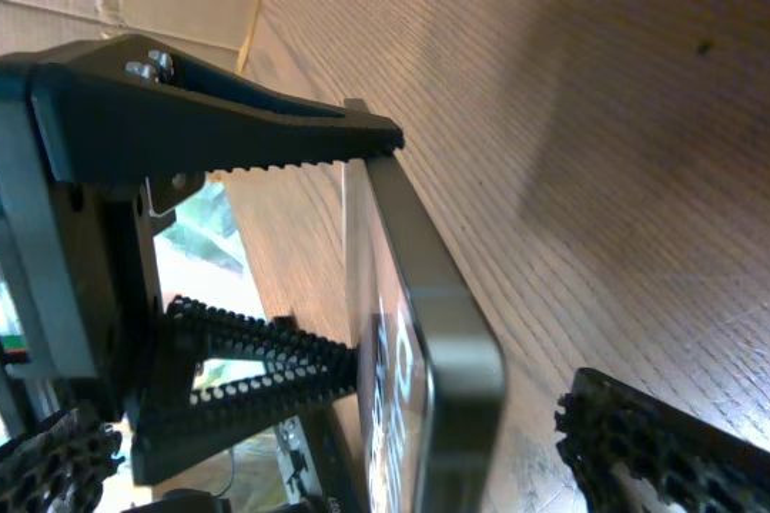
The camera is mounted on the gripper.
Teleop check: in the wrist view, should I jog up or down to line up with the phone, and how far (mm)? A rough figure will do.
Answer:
40mm up
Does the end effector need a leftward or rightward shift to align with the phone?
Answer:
right
